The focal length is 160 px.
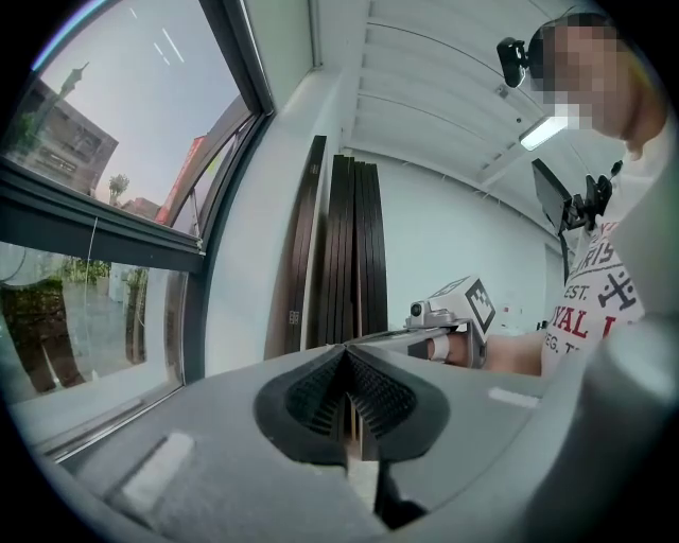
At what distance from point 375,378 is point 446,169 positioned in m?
2.614

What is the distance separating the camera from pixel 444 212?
181.4 cm

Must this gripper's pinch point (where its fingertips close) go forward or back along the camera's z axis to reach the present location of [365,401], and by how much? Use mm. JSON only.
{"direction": "back", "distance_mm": 26}

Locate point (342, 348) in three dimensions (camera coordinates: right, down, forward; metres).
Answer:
(0.001, 0.053, 0.101)

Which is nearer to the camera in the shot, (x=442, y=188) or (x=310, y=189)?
(x=310, y=189)

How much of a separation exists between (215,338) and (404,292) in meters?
1.652

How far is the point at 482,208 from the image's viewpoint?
6.097 ft

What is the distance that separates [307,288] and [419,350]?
543 mm

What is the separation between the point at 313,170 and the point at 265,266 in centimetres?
48.2

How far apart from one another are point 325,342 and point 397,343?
638 millimetres

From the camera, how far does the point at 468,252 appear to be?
1.752 metres

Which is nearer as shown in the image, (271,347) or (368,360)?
(368,360)

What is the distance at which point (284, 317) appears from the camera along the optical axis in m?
0.619

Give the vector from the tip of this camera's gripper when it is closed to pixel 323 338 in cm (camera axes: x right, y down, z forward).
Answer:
(-9.1, 26.9, 59.2)

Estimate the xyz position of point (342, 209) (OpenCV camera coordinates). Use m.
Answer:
(0.005, -0.299, 0.772)

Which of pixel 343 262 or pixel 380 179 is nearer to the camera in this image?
pixel 343 262

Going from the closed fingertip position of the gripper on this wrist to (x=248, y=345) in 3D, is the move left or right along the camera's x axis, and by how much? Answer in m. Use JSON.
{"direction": "left", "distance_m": 0.370}

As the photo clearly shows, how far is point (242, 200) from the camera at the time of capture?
59.6 centimetres

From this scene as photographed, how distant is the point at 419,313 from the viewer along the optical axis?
197 mm

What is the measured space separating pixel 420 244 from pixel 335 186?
1.358 meters

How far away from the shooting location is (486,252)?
5.784 ft

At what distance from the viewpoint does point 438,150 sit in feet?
5.262

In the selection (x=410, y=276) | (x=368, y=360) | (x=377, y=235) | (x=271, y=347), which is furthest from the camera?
(x=410, y=276)

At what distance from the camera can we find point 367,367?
3.20 inches

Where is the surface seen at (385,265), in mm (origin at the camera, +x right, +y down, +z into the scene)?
(213, -17, 748)

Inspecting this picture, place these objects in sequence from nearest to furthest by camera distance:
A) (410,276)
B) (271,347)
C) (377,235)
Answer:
(271,347) → (377,235) → (410,276)

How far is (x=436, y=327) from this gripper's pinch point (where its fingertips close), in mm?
116
